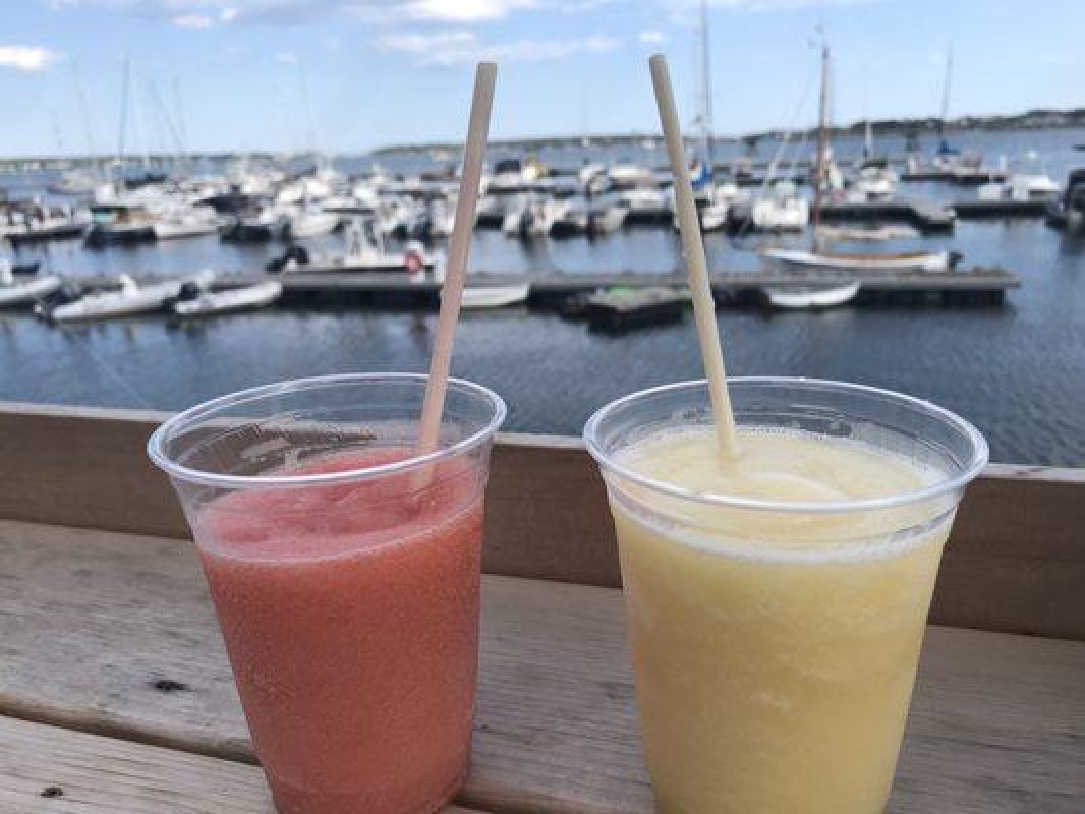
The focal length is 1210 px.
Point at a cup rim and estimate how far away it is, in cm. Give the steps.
Pixel: (796, 507)
Edges: (585, 442), (988, 458)
Span in the image = sqrt((988 - 585)**2 + (458 - 442)**2) = 403 px
Physical span ~ 9.9 cm
Distance from the camera = focal length * physical span / span in the image = 1210 * 9.9 / 403 = 29.7 cm
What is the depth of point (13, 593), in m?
0.317
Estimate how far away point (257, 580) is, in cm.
29.8
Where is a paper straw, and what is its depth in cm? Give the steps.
Pixel: (695, 257)
Edges: (658, 53), (731, 452)
Span in the image = sqrt((731 - 658)**2 + (452 - 53)**2) = 406 px
Physical span ~ 10.0 cm
Distance from the camera = focal length * physical span / span in the image = 1210 * 10.0 / 406 = 29.8 cm
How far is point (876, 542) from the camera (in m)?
0.296
